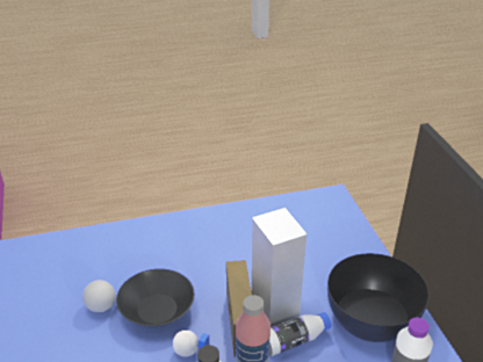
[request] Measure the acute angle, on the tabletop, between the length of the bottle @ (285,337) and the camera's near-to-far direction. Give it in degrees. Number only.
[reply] 64
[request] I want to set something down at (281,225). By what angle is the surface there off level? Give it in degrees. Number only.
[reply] 0
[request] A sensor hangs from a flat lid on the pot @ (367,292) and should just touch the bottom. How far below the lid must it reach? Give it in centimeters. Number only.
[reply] 6.9
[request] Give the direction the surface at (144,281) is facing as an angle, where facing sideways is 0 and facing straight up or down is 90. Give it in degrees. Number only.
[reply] 43
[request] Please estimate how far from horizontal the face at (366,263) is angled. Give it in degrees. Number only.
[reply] 80
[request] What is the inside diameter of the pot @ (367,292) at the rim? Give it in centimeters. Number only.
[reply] 16.9
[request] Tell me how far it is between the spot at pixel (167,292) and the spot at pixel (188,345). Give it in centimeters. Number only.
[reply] 15.6
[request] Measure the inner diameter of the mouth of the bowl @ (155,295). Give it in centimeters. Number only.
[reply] 13.2
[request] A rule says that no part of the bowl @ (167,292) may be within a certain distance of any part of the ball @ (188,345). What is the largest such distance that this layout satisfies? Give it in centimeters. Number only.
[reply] 2.4
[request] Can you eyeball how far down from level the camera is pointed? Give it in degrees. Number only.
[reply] 36
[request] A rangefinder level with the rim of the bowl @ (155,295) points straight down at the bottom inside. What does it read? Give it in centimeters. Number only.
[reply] 3.3
